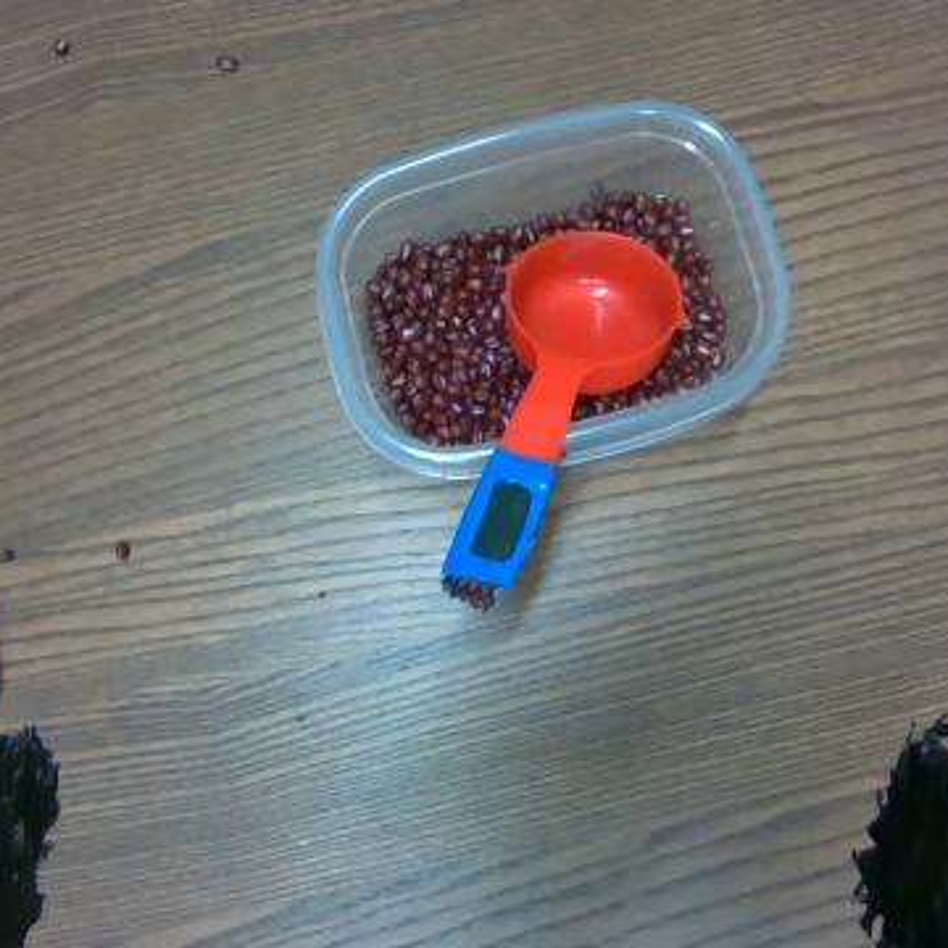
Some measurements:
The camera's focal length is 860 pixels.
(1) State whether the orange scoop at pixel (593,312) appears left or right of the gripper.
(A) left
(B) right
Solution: B
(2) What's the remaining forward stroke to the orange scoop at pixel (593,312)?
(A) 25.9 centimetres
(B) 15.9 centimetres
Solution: A
